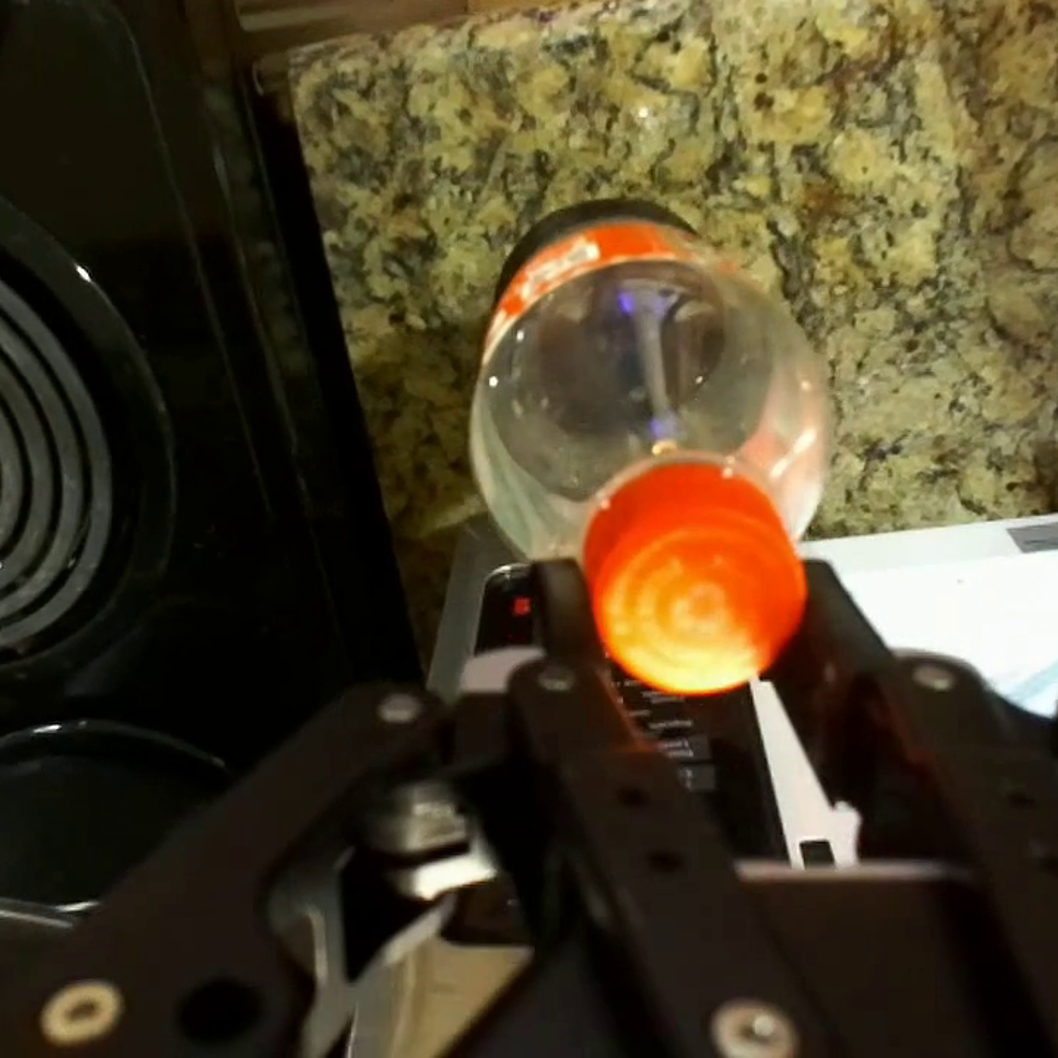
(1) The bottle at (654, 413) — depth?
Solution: 17.9 cm
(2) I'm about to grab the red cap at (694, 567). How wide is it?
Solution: 2.9 cm
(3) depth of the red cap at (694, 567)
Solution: 14.9 cm
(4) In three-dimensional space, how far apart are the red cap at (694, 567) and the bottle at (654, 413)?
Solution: 3.8 cm
